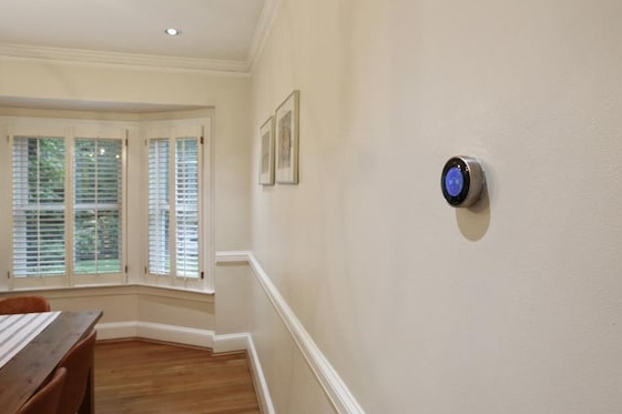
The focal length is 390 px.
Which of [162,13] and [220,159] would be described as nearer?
[162,13]

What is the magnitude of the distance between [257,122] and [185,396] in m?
2.16

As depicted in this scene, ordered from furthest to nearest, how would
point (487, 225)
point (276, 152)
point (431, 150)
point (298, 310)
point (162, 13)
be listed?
point (162, 13) > point (276, 152) > point (298, 310) > point (431, 150) > point (487, 225)

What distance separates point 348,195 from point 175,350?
10.8 feet

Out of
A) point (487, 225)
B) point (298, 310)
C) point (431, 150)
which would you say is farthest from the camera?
point (298, 310)

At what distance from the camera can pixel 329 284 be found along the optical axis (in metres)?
1.29

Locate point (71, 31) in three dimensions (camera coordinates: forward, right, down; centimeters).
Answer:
(292, -174, -127)

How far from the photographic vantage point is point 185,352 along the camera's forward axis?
368cm

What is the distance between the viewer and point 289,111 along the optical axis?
182cm

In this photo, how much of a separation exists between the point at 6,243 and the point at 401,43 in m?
4.21

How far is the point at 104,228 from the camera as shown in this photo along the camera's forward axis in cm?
395

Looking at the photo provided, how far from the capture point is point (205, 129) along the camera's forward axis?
375cm

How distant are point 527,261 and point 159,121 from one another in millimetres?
3936

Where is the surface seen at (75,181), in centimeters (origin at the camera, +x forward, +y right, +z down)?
(384, -226, -24)

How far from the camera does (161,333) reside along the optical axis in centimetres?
393

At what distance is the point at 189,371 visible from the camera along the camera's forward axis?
331 centimetres

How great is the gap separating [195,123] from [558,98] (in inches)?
144

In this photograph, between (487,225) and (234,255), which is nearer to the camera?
(487,225)

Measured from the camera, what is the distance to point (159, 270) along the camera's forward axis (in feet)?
12.9

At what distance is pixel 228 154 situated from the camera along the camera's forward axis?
366 cm

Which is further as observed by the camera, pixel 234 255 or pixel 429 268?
pixel 234 255

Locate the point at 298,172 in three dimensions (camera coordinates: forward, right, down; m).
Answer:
(1.70, -0.05, -0.15)

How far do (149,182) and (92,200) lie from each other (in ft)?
1.83
